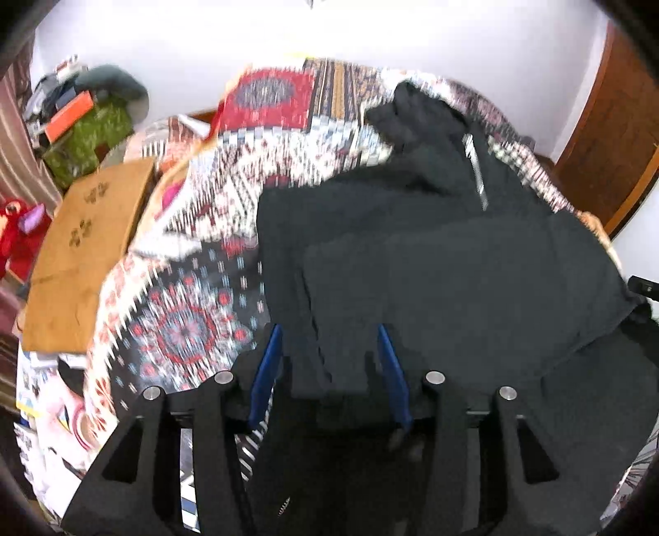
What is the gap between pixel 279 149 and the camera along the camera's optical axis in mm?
344

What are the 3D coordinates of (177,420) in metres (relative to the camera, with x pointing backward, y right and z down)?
(-0.061, -0.051, 0.051)

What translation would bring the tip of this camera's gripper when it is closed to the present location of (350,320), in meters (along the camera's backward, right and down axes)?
(-0.053, 0.015, 0.005)

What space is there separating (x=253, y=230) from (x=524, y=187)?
1.299 ft

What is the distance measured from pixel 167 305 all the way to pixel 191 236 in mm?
120

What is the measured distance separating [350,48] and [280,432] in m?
1.405

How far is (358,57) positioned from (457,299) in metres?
1.305

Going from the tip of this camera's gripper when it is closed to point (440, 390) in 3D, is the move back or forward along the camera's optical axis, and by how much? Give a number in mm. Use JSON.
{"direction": "back", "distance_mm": 63}

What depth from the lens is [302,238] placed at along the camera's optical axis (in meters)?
0.220

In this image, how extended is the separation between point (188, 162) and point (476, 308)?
1.669 ft

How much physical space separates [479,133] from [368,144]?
0.184 meters

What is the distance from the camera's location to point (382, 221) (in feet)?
0.778

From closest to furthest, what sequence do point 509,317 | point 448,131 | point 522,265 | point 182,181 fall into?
point 509,317 → point 522,265 → point 448,131 → point 182,181

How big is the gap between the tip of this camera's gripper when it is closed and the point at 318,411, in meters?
0.068

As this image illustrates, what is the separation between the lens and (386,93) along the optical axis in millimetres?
435

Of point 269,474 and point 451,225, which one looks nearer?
point 269,474

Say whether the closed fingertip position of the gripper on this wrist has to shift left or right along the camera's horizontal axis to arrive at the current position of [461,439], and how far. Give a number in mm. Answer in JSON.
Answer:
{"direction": "right", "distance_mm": 34}

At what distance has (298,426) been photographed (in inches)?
5.76

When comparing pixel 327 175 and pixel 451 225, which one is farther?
pixel 327 175

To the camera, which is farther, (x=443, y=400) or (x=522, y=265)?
(x=522, y=265)

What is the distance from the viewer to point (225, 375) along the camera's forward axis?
75mm

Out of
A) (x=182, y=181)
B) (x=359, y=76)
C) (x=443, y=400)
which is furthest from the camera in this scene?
(x=359, y=76)

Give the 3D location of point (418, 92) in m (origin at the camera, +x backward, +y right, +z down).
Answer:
(-0.395, 0.176, -0.345)

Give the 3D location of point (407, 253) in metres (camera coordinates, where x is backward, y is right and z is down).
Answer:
(-0.221, 0.069, -0.011)

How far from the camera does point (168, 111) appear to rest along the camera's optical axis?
40.03 inches

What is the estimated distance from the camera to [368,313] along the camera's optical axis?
18.8cm

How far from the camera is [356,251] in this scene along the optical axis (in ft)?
0.705
